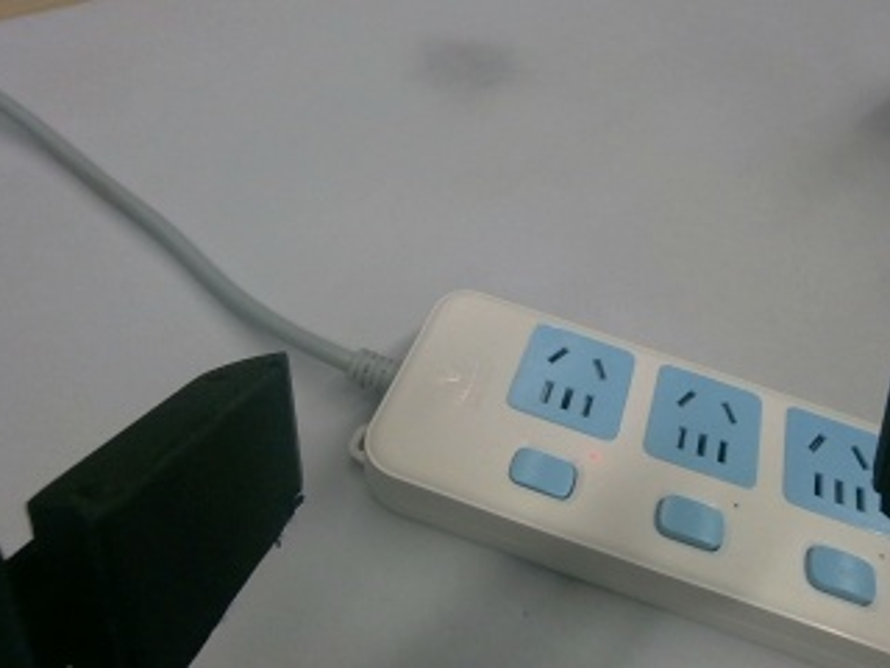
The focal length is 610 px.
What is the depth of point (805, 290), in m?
0.269
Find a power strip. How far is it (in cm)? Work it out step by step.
Position in the image: (602, 457)
Endpoints: (640, 597), (719, 374)
Size in pixels = √((719 − 640)² + (597 − 374)²) = 237 px
Real size ≈ 7.3 cm
Distance from the camera = focal length × real size ÷ size in pixels = 610 × 7.3 ÷ 237 = 18.8 cm
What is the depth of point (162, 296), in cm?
21.9
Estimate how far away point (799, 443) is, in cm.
18.5
